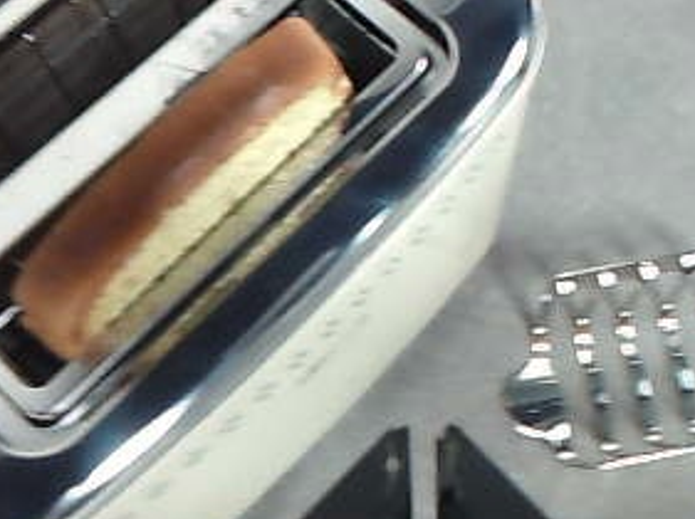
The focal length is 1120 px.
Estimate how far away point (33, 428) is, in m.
0.286
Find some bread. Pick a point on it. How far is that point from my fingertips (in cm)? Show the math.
Where the fingertips would meet: pixel (423, 463), depth ≈ 13.3 cm
Bread: pixel (171, 196), depth ≈ 26.6 cm
Ahead = object depth − fingertip depth = 26.6 − 13.3 = 13.3 cm
Right of the fingertips ≈ -6.0 cm
Down from the fingertips ≈ -3.6 cm
Total distance = √(ahead² + right² + down²) = √(13.3² + (-6.0)² + (-3.6)²) = 15.0 cm
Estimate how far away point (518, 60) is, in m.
0.330
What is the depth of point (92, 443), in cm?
28.5
